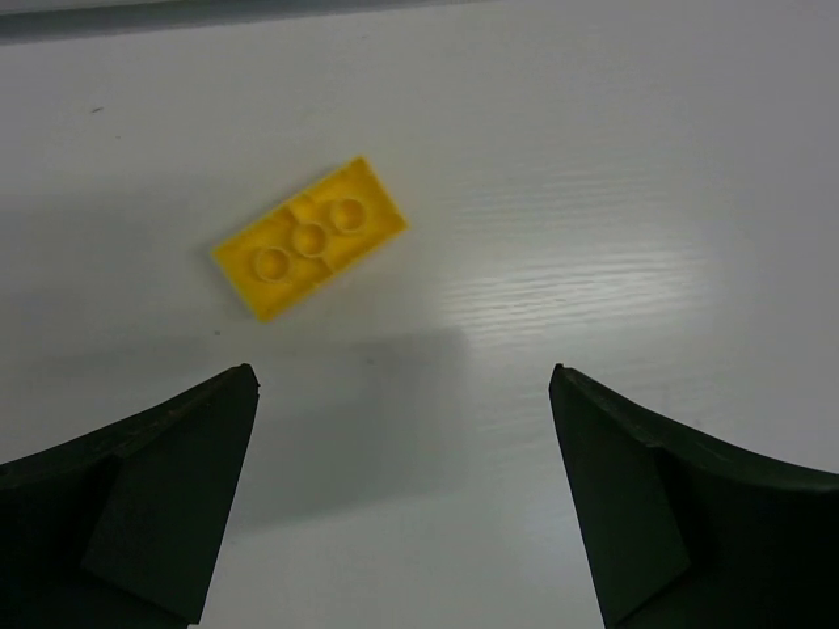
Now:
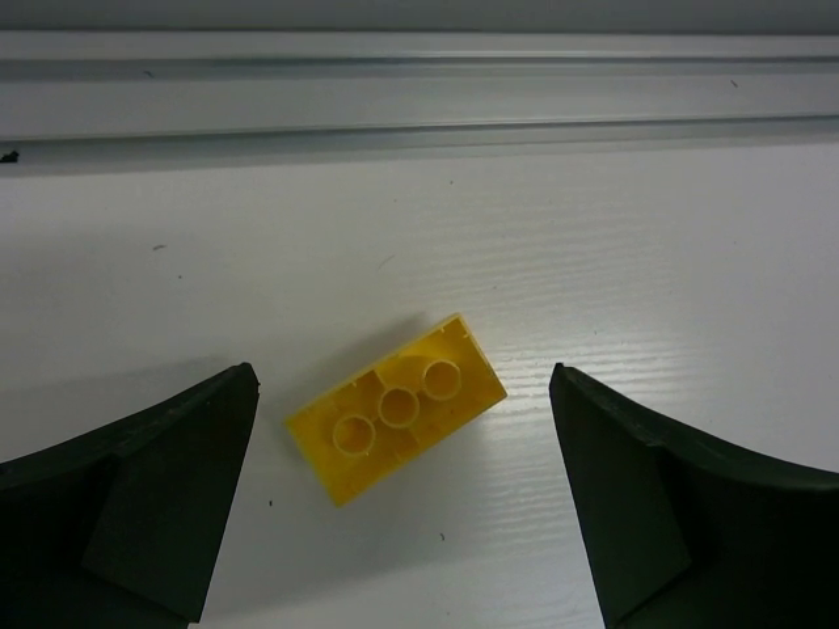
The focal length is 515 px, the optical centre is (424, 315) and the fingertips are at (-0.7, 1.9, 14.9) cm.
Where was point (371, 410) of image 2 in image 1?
[288, 243]
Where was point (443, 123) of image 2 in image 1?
out of view
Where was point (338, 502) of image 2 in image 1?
[262, 319]
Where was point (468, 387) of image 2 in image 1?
[375, 221]
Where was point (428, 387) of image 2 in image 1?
[337, 221]
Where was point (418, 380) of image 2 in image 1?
[328, 216]
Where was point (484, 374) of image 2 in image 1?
[387, 209]
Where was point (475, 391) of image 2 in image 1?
[381, 225]
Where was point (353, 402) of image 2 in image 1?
[271, 236]
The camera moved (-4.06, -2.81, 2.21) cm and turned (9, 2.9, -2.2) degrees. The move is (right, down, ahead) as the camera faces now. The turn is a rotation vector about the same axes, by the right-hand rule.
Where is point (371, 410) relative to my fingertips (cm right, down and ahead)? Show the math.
Same point in image 1: (288, 243)
Lens distortion: small
With the camera's turn undone = (288, 243) rotated by (-9, -2.9, 2.2) degrees = (263, 318)
Parallax in x = 263 − 371 = -108 px
Pixels from centre = 263 − 424 = -161 px
Depth = (focal length × move right − pixels from centre × move ahead) / parallax = (515 × (-4.06) − (-161) × 2.21) / (-108) = (-2090.9 − (-355.81)) / (-108) = -1735.09 / (-108) = 16.1 cm
Right of the camera = (x − centre x) × depth / focal length = (371 − 424) × 16.1 / 515 = -1.7 cm
Down from the camera = (y − centre y) × depth / focal length = (410 − 315) × 16.1 / 515 = 3.0 cm
From the fingertips = (right, down, depth) − fingertips = (-1.7, 3.0, 16.1) − (-0.7, 1.9, 14.9) = (-1.0, 1.1, 1.2) cm
Is that point where the fingertips would close? maybe
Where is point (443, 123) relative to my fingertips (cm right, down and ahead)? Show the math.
Same point in image 1: out of view, so can't triangulate
Estimated depth ≈ 19.1 cm
Right of the camera = (x − centre x) × depth / focal length = (443 − 424) × 19.1 / 515 = 0.7 cm
Down from the camera = (y − centre y) × depth / focal length = (123 − 315) × 19.1 / 515 = -7.1 cm
From the fingertips = (right, down, depth) − fingertips = (0.7, -7.1, 19.1) − (-0.7, 1.9, 14.9) = (1.4, -9.0, 4.2) cm
Is that point where the fingertips would close? no
